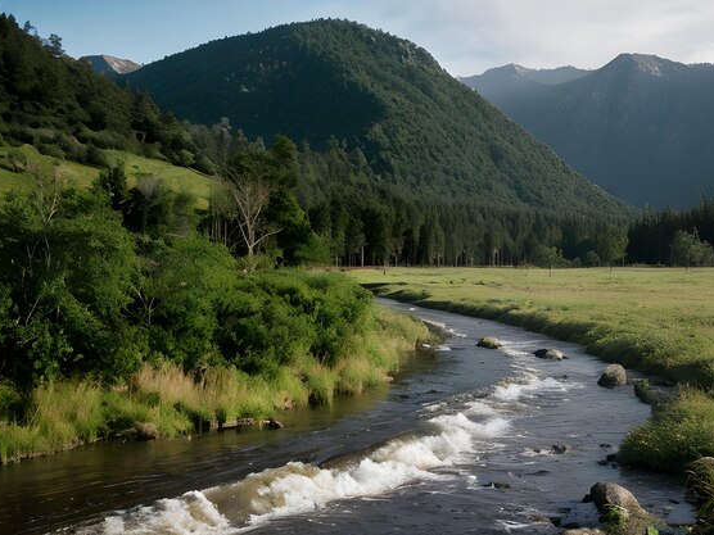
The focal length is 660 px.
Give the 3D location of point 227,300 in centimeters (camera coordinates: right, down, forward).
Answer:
(-504, 131, 2563)

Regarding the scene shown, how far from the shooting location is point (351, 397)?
29.4 meters

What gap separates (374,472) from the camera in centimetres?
1831

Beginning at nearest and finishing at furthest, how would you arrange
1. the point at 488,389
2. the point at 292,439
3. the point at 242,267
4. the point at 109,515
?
the point at 109,515 < the point at 292,439 < the point at 488,389 < the point at 242,267

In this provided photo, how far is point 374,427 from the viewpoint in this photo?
77.1ft

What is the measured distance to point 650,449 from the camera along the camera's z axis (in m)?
19.3

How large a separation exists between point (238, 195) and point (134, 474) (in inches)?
2443

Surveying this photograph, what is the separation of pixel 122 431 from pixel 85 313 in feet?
12.8

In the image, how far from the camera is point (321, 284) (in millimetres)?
33265

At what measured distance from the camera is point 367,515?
15521 millimetres

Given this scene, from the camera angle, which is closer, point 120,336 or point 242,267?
point 120,336

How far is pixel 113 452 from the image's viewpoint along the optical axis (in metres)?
19.2

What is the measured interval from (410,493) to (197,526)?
18.8 ft

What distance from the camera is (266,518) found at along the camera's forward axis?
15219 mm

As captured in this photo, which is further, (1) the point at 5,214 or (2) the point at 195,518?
(1) the point at 5,214

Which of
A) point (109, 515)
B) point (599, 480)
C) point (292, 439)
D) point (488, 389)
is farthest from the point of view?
point (488, 389)

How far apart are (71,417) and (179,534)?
24.8 feet

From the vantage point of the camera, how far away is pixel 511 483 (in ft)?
59.0

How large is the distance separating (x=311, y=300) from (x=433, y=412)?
787 centimetres

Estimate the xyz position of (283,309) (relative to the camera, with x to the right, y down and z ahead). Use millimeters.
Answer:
(-3048, 1753, 27087)

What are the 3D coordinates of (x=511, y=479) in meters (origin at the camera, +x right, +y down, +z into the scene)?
(4.35, 5.95, 18.37)

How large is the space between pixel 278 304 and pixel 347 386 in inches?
219

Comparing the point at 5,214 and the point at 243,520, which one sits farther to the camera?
the point at 5,214
